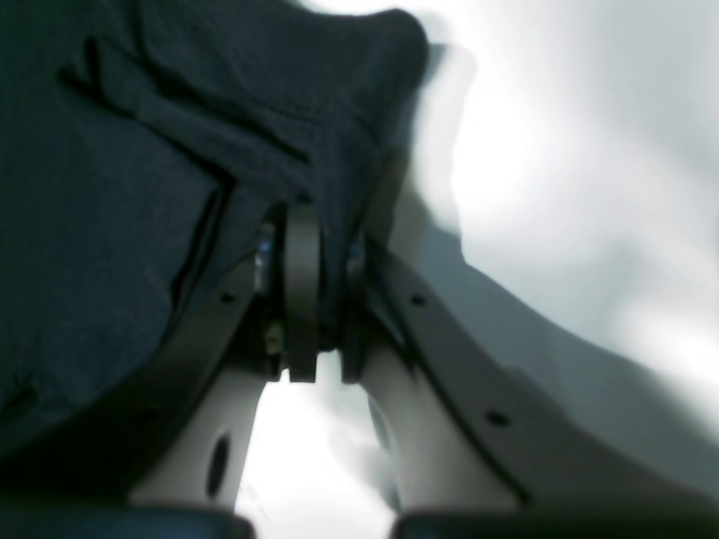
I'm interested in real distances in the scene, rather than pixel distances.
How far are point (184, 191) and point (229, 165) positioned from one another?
0.025 m

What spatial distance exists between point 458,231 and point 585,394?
4.5 centimetres

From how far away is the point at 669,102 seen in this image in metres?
0.078

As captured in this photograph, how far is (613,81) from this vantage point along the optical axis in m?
0.081

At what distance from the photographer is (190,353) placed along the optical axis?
67 millimetres

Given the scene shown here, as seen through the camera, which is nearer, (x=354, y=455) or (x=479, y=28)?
(x=479, y=28)

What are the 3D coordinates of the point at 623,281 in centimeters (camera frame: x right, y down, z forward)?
(5.2, 0.2, 8.6)

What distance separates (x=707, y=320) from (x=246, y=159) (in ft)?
0.380

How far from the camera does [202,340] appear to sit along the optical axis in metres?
0.071

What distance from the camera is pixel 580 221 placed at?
88 millimetres

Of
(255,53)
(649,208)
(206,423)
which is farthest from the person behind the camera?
(255,53)

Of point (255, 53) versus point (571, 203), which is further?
point (255, 53)

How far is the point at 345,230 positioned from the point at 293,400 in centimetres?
6.8

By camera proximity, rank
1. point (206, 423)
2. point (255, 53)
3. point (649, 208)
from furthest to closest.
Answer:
point (255, 53)
point (649, 208)
point (206, 423)

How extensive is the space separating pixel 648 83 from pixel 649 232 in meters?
0.027

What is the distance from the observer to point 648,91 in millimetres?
79

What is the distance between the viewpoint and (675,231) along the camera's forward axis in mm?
81

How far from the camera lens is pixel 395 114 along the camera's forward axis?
97 millimetres

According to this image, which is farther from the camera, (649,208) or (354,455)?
(354,455)

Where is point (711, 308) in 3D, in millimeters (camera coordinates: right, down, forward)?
(64, 7, 81)

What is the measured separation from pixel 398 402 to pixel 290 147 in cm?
7.6

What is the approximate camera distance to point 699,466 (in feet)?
0.283

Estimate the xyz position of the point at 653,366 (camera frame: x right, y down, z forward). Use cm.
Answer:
(5.8, 1.9, 8.7)
